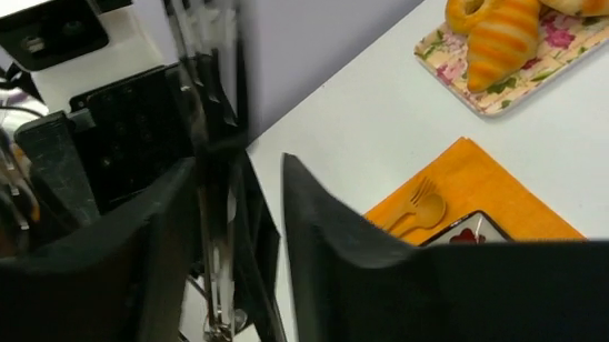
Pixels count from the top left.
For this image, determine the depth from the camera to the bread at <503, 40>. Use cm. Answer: 54.0 cm.
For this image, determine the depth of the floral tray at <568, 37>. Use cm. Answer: 54.0 cm.
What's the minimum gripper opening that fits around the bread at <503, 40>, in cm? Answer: 7.4 cm.
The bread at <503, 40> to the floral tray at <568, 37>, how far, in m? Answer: 0.081 m.
